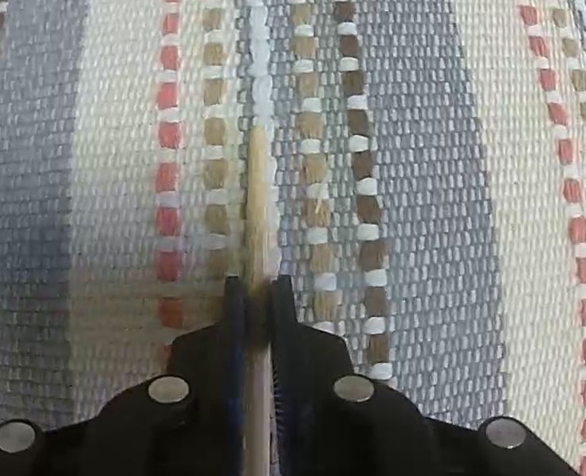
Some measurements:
Q: What distance separates point (152, 152) from the camera in metres?
A: 0.139
Q: What's the camera's distance to point (80, 37) in metres?
A: 0.145
Q: how far away is point (386, 62) from point (152, 152)
[metres]
A: 0.077
Q: Tell me the distance from the viewpoint to point (386, 62). [metres]
A: 0.145
Q: Estimate how far from the lens point (214, 3) is. [metres]
A: 0.147
Q: How distant is point (80, 37) from point (533, 248) in metres?
A: 0.162
